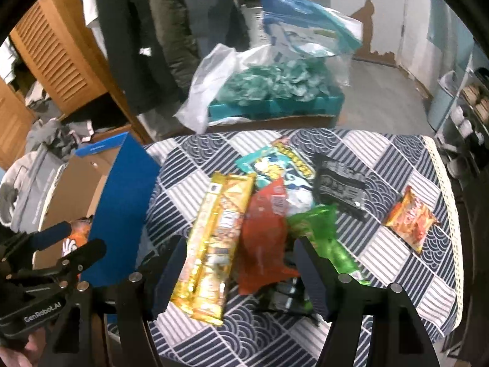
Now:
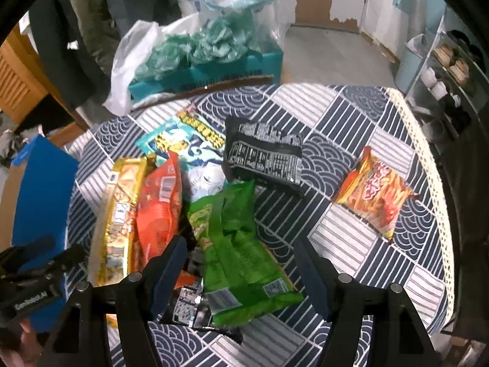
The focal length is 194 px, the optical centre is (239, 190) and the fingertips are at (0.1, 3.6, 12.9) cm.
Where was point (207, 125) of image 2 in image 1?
[299, 157]
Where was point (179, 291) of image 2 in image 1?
[276, 284]
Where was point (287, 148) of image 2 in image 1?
[357, 183]
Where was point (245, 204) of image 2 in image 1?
[333, 221]
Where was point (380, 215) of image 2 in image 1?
[413, 235]
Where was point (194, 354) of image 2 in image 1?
[274, 339]
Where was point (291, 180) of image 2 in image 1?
[359, 207]
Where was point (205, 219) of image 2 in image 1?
[308, 230]
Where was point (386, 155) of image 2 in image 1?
[420, 193]
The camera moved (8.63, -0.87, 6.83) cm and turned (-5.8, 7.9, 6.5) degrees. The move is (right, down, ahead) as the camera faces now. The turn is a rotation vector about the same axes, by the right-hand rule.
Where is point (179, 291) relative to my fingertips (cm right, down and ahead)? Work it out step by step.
In image 1: (276, 284)
Lens distortion: too large to triangulate
Depth by eye ≈ 16.4 cm
Right of the camera ≈ -5.9 cm
Down from the camera ≈ 9.9 cm
Offset = (right, down, depth) - fingertips = (-5.9, 9.9, 16.4) - (0.1, 3.6, 12.9) = (-6.0, 6.3, 3.5) cm
Between the fingers? no
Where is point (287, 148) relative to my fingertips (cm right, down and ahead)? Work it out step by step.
In image 1: (357, 183)
Lens distortion: too large to triangulate
Depth by eye ≈ 20.8 cm
Right of the camera ≈ 5.4 cm
Down from the camera ≈ -4.8 cm
Offset = (right, down, depth) - fingertips = (5.4, -4.8, 20.8) - (0.1, 3.6, 12.9) = (5.3, -8.4, 7.9) cm
Between the fingers? no
